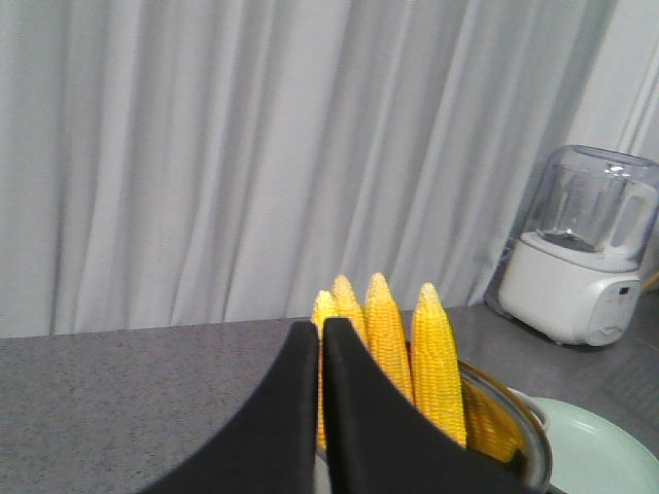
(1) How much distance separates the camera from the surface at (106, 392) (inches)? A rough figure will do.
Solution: I'd say 24 in.
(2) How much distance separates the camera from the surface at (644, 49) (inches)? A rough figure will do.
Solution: I'd say 41 in.
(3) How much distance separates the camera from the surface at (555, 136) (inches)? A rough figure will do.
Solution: I'd say 40 in.
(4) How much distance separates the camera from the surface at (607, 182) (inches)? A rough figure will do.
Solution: I'd say 37 in.
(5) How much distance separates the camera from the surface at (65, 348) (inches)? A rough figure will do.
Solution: I'd say 27 in.
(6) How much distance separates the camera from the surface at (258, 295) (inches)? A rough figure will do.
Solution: I'd say 33 in.
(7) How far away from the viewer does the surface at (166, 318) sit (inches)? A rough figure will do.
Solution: That's 31 in.
